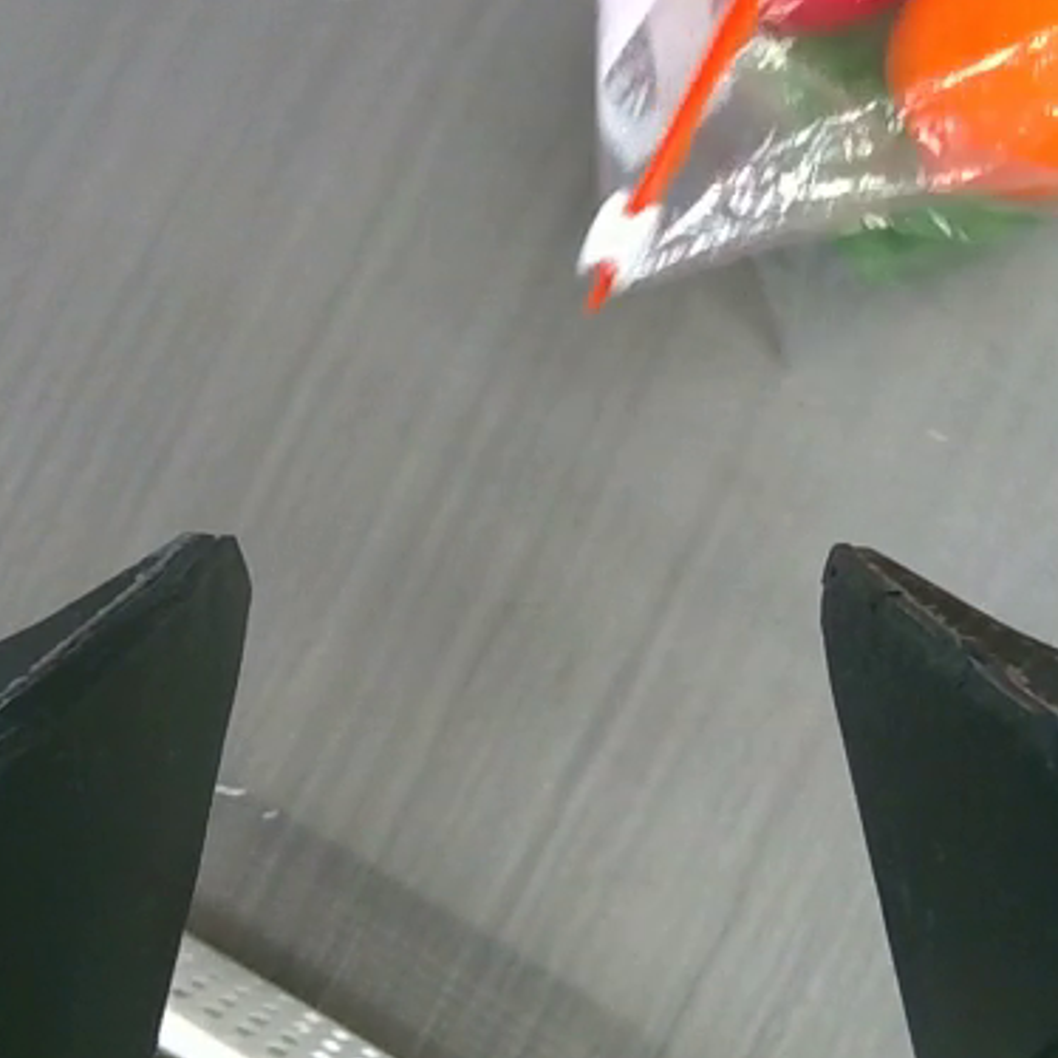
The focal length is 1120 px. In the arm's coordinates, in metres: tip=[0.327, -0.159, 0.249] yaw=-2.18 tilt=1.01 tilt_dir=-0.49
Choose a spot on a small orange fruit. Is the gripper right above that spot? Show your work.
Small orange fruit: pixel (1053, 24)
Spot straight below the gripper: (670, 564)
Offset right in the image ~ 0.091 m
Offset up in the image ~ 0.107 m
Image right, in the arm's axes = (cos(yaw), sin(yaw)) = (cos(-2.18), sin(-2.18)) = (-0.572, -0.820)
Image up, in the arm's axes = (-sin(yaw), cos(yaw)) = (0.820, -0.572)
Move = offset right * image right + offset up * image up = 0.091 * (-0.572, -0.820) + 0.107 * (0.820, -0.572) = (0.036, -0.136) m
Goal = tip + move = (0.327, -0.159) + (0.036, -0.136) = (0.363, -0.295) m
Distance to move = sqrt(0.036**2 + (-0.136)**2) = 0.141 m
Lined up (within 0.02 m)? 0.141 >= 0.02, so no
